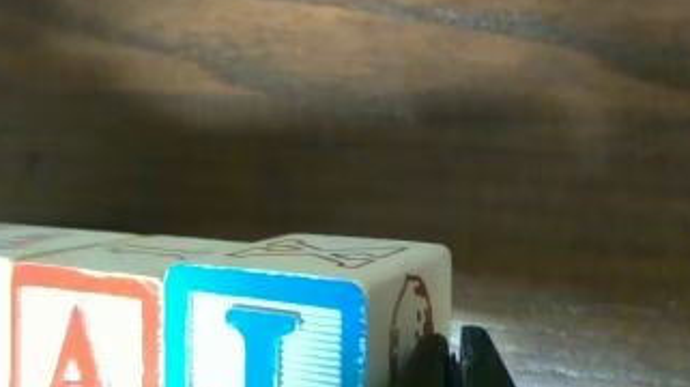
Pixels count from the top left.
The distance between the camera and the spot at pixel x=263, y=267 comes out to 0.091 metres.
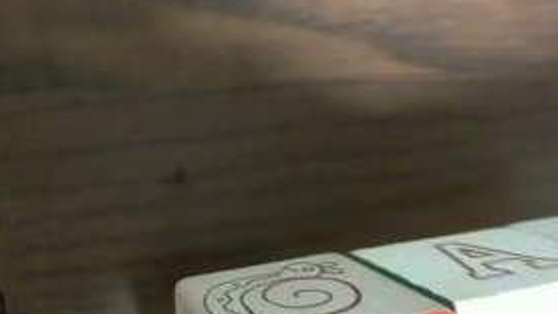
The distance between the camera and the spot at pixel x=148, y=228 comes out to 0.116 metres.
